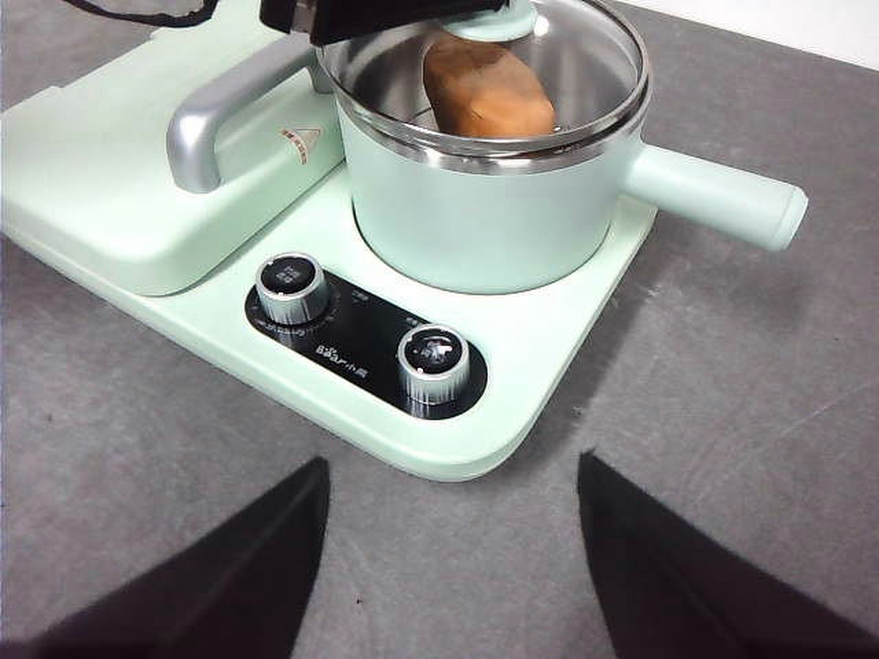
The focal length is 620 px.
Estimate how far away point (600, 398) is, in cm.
35.8
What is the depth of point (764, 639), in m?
0.065
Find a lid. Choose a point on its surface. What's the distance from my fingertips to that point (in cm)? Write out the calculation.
Where the fingertips would meet: pixel (455, 476), depth ≈ 12.3 cm
Lid: pixel (581, 48), depth ≈ 34.0 cm
Forward = object depth − fingertip depth = 34.0 − 12.3 = 21.7 cm
Right of the fingertips ≈ 7.1 cm
Down from the fingertips ≈ -18.2 cm
Straight-line distance = √(forward² + right² + down²) = √(21.7² + 7.1² + (-18.2)²) = 29.2 cm
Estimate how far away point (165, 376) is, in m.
0.360
